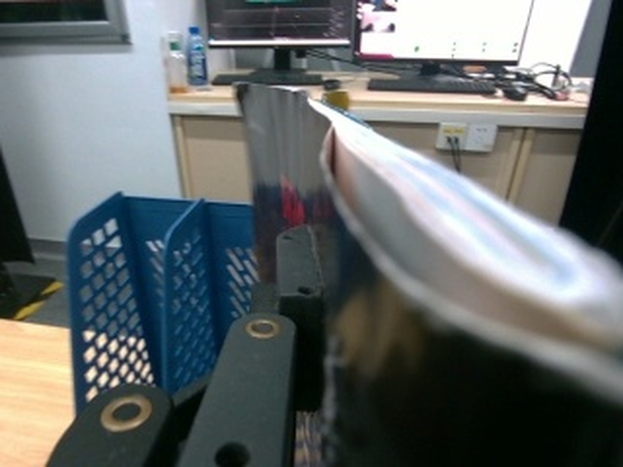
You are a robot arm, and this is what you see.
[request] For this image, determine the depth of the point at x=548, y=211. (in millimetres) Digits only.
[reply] 1470
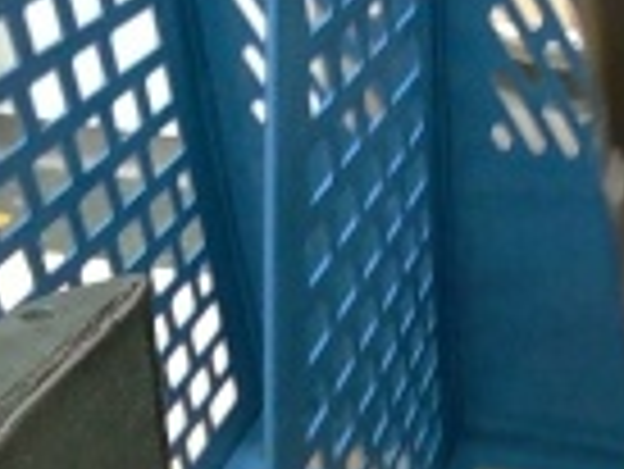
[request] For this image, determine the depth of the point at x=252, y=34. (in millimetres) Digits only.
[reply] 322
